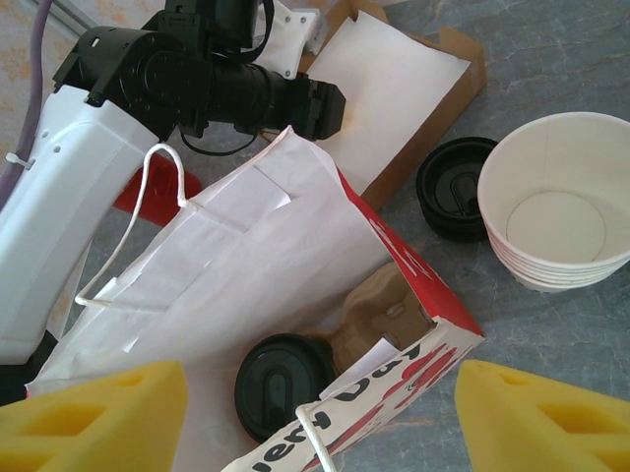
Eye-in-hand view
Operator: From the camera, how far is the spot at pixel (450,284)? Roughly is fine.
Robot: about 38 cm
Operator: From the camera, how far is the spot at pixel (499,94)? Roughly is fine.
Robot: about 42 cm
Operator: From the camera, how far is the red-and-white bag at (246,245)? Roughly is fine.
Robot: about 25 cm
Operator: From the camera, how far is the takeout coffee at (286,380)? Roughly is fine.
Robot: about 31 cm
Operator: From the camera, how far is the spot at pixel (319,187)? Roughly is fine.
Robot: about 23 cm
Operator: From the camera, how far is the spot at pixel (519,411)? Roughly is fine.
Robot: about 7 cm
